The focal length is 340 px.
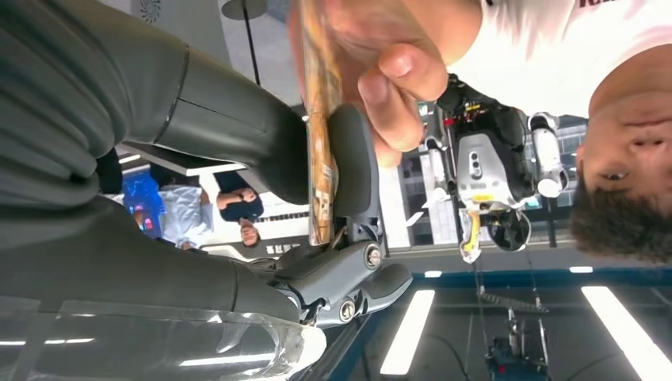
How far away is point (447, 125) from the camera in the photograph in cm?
173.1

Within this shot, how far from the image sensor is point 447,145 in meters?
1.751

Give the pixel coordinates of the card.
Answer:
[319,119]

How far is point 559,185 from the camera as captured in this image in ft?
4.578

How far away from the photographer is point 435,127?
5.935ft

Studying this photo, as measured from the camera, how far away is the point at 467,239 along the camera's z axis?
1.621 meters
